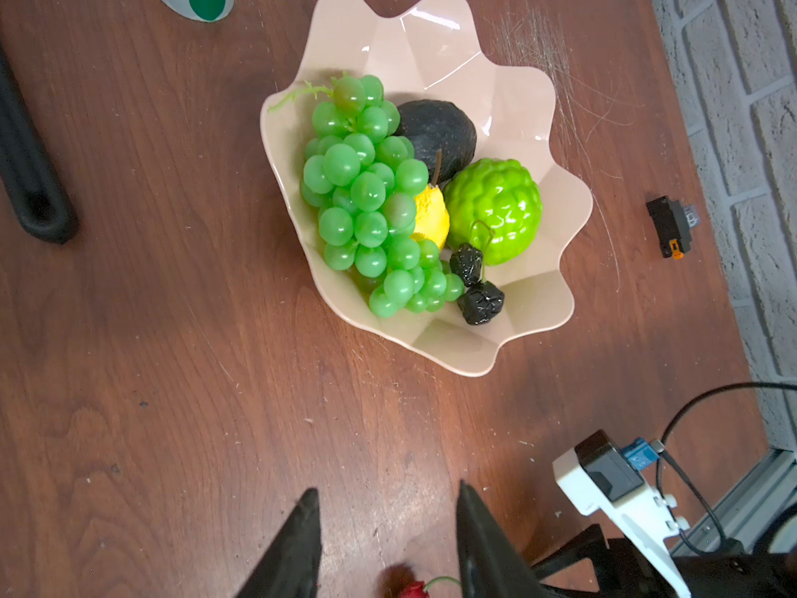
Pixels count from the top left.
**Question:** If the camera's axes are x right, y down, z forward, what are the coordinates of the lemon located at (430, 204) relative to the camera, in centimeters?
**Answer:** 2.5, -6.4, 22.1

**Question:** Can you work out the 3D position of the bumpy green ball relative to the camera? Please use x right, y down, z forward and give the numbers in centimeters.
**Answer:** 6.9, -7.4, 22.9

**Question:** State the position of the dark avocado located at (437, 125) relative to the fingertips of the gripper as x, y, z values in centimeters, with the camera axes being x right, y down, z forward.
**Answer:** 3.2, -17.0, 14.1

